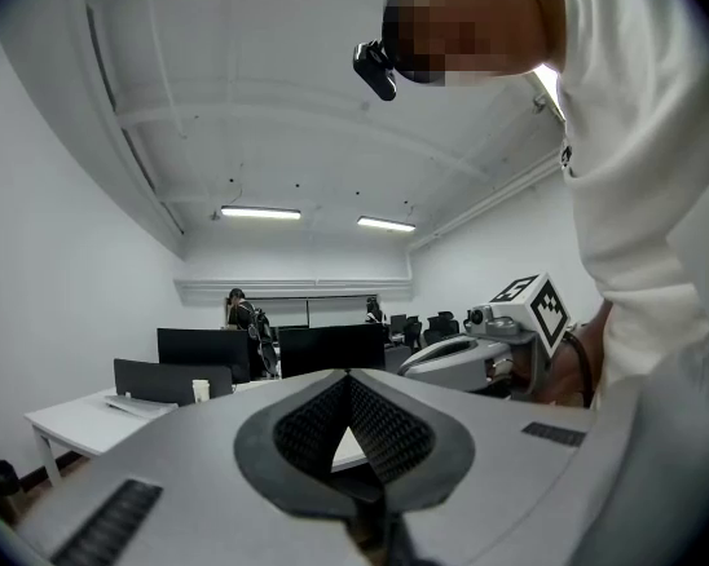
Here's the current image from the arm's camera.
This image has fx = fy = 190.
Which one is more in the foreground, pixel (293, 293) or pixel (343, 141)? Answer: pixel (343, 141)
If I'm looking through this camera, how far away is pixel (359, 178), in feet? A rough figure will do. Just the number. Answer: 10
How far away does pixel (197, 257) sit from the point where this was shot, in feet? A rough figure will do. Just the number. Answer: 11
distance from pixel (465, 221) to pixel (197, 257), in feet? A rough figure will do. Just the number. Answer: 18
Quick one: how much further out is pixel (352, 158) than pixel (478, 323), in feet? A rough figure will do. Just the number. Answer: 8
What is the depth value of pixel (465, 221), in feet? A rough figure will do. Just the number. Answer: 11
